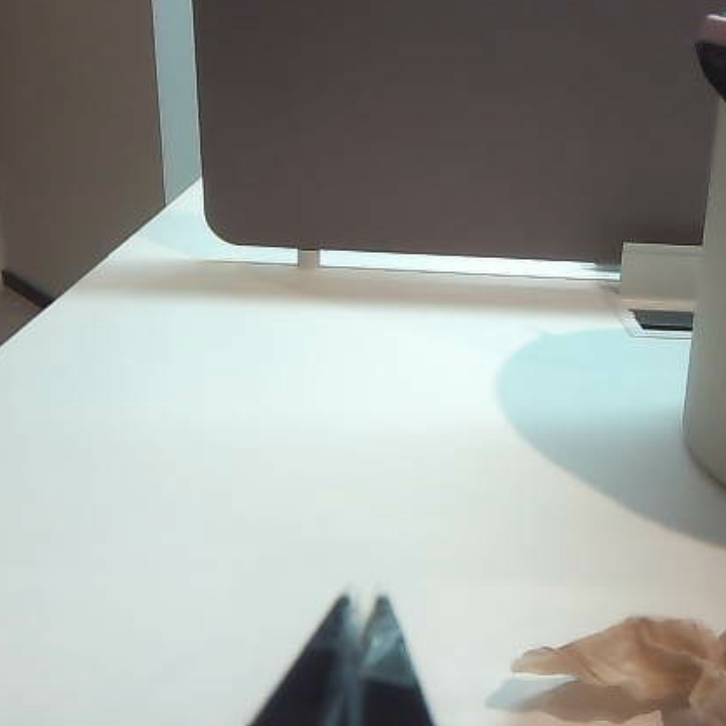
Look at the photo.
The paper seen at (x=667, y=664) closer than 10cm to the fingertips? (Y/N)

N

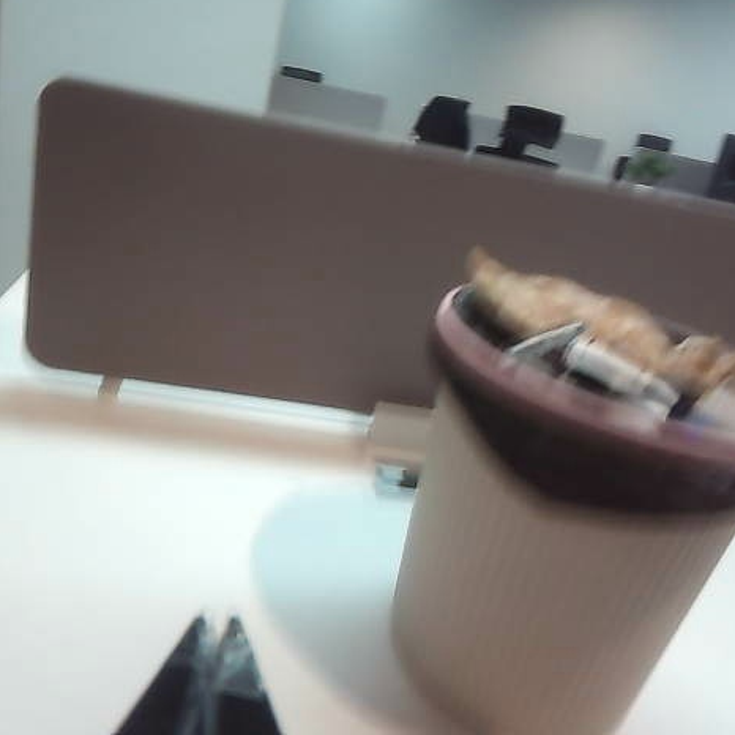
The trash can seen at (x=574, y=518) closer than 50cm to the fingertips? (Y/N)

Y

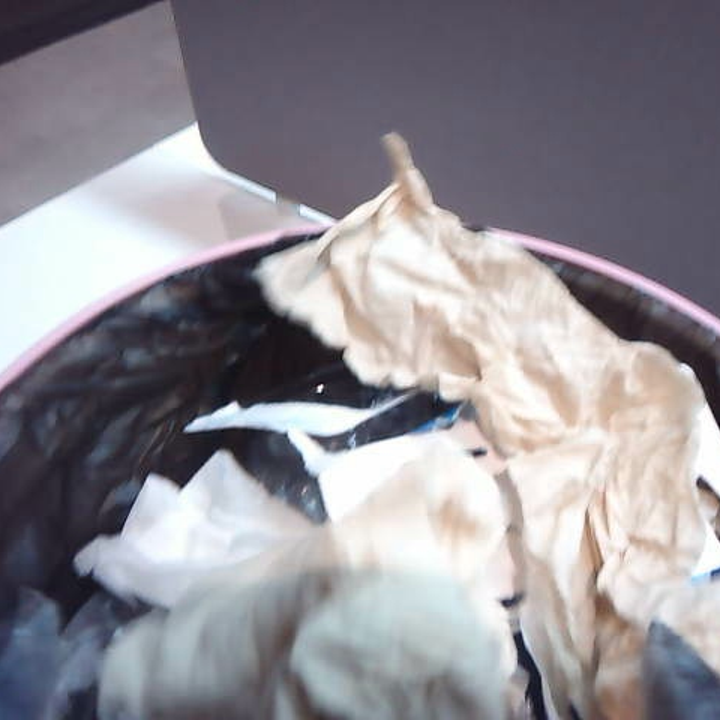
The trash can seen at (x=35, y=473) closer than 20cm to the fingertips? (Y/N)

Y

